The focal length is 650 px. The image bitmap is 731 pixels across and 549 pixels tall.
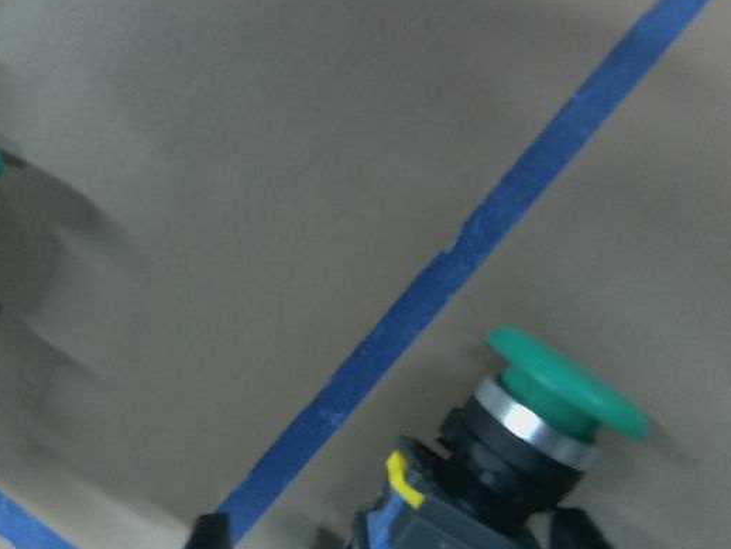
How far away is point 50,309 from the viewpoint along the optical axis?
0.514ft

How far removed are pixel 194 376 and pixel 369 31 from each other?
94 mm

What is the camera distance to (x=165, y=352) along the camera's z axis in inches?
6.31

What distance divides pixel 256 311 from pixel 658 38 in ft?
0.388

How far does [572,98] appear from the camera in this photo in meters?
0.164

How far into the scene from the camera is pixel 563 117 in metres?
0.164

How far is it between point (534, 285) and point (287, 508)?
0.281 ft

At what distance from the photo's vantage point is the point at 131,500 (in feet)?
0.535

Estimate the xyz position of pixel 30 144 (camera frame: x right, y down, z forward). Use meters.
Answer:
(-0.079, -0.031, 0.153)

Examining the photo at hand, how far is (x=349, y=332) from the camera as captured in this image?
0.539ft

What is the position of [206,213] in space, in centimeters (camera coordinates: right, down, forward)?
(-3.9, -1.5, 15.8)

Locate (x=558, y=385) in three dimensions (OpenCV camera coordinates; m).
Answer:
(0.039, 0.023, 0.134)

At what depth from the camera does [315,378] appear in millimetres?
165

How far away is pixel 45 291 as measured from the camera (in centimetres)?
15.6

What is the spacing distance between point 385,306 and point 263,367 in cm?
3.4

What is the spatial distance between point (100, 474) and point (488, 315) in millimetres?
107

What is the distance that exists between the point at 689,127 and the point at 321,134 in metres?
0.091

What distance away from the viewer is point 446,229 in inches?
6.46
